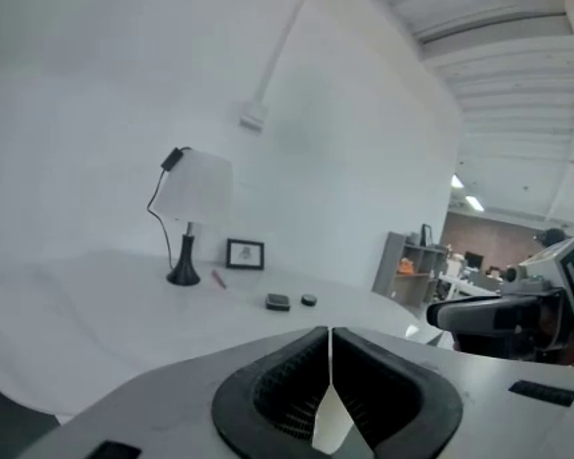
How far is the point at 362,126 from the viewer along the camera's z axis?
974 millimetres

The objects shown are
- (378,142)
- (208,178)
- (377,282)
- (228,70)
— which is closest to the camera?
(208,178)

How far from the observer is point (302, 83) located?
787 millimetres

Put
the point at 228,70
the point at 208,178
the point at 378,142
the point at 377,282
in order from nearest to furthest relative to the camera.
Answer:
the point at 208,178
the point at 228,70
the point at 378,142
the point at 377,282

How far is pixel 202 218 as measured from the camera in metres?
0.538

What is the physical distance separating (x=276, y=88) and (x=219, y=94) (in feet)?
0.780

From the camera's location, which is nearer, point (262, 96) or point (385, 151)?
point (262, 96)

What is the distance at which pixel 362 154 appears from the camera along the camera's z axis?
1015 mm

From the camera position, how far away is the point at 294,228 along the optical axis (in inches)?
36.59

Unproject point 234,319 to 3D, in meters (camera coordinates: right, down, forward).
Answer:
(-0.131, 0.215, 0.464)

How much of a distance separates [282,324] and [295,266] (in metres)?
0.503

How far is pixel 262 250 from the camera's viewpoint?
0.862 meters

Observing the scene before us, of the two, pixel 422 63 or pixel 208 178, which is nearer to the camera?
pixel 208 178

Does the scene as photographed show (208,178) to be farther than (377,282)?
No

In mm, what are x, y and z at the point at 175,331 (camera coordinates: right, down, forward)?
(-233, 205, 372)

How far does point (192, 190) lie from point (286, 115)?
0.531m

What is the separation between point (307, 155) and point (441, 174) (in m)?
1.458

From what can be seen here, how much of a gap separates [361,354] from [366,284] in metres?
1.329

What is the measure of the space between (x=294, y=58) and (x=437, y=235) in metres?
1.931

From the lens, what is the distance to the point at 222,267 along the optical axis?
76.8cm

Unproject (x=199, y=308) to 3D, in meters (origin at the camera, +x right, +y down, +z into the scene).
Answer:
(-0.220, 0.193, 0.473)

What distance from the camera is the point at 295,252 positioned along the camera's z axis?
3.149ft

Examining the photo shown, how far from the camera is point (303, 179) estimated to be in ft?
2.945
